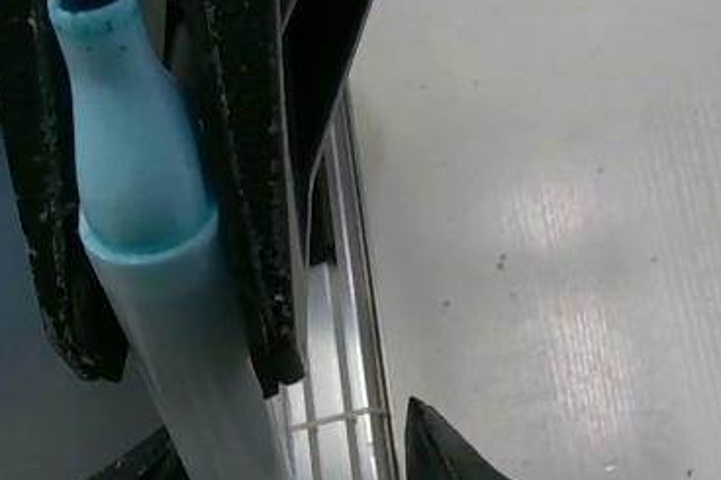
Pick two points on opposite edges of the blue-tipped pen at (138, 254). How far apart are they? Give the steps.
Real size ≈ 1.3 cm
Edges: (94, 269), (217, 229)
Size in the image = √((217 − 94)² + (269 − 229)²) = 129 px
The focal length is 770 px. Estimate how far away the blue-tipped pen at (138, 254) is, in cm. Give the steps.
Distance from the camera = focal length × real size ÷ size in the image = 770 × 1.3 ÷ 129 = 7.8 cm
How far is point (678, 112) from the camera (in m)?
0.404
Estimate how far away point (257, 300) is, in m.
0.083
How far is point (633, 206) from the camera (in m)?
0.408
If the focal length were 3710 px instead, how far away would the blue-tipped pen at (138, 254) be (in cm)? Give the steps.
Distance from the camera = focal length × real size ÷ size in the image = 3710 × 1.3 ÷ 129 = 37.4 cm
